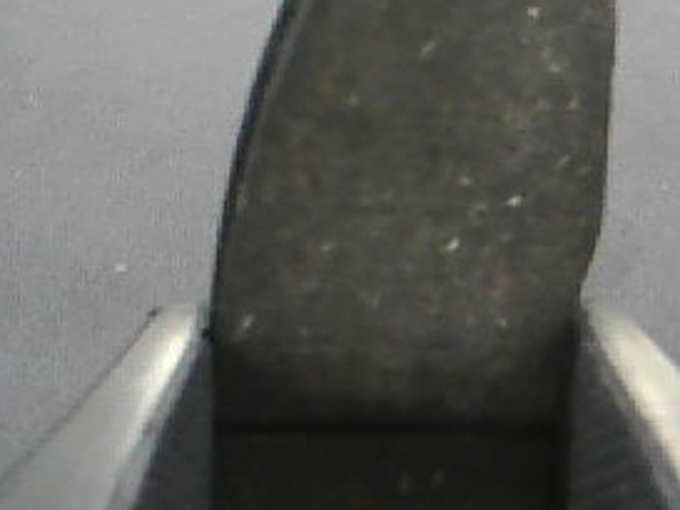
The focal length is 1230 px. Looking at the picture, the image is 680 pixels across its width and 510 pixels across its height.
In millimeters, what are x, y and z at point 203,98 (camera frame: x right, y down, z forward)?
(-60, -69, 541)

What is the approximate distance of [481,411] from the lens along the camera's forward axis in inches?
4.82

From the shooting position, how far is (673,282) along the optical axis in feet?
1.502

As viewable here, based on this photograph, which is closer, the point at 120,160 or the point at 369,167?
the point at 369,167

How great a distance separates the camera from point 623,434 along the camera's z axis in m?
0.101

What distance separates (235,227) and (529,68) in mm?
31

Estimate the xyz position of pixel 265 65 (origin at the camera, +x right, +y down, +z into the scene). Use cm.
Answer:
(-0.7, -1.7, 11.2)

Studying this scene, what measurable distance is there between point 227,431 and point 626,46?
0.477 metres

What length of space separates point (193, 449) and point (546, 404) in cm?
3.4

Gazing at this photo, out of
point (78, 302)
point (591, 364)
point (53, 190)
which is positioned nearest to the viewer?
point (591, 364)

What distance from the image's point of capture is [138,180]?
0.502 metres

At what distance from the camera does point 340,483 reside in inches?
4.93

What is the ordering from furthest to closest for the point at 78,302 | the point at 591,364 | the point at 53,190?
the point at 53,190, the point at 78,302, the point at 591,364

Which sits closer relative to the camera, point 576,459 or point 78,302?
point 576,459

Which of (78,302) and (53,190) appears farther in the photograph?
(53,190)

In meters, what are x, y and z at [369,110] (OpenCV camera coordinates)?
(0.003, -0.013, 0.111)

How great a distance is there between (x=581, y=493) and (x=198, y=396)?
3.6cm

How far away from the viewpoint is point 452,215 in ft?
0.378

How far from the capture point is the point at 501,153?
11.3 cm

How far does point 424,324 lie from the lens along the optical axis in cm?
11.9

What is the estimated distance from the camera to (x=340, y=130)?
4.41 inches

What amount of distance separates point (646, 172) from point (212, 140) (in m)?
0.180

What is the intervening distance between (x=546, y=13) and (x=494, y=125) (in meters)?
0.011
